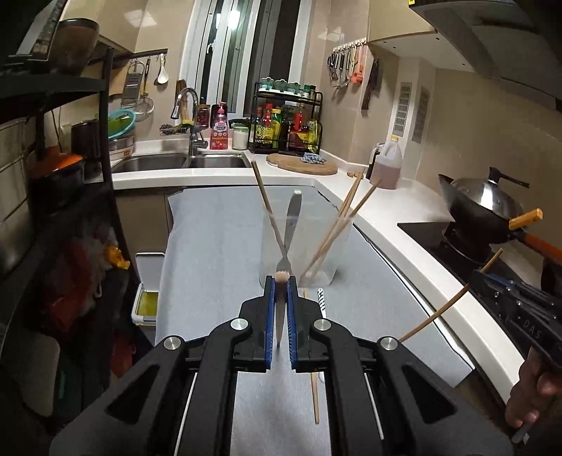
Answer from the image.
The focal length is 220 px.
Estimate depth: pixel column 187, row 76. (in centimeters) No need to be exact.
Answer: I'd say 102 centimeters.
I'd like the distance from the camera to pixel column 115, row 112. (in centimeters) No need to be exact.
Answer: Somewhere near 84 centimeters.
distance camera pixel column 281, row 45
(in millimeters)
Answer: Somewhere near 1033 millimeters.
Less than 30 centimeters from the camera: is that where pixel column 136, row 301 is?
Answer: No
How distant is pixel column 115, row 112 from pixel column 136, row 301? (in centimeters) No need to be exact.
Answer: The distance is about 105 centimeters.
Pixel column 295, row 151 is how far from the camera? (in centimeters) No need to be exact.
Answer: It's about 119 centimeters away.
